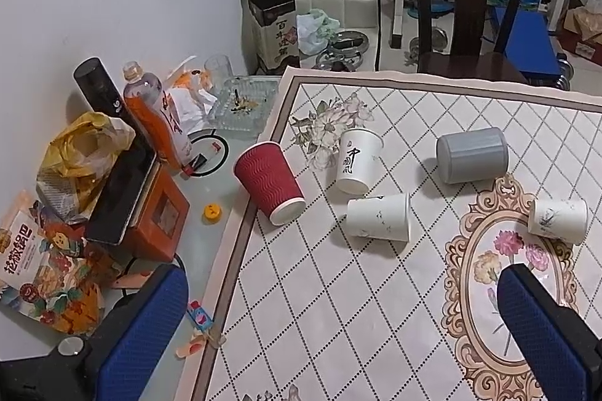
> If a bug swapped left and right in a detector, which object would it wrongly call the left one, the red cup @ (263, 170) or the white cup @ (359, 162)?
the white cup
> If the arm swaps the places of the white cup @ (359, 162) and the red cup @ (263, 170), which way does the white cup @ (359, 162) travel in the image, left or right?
left
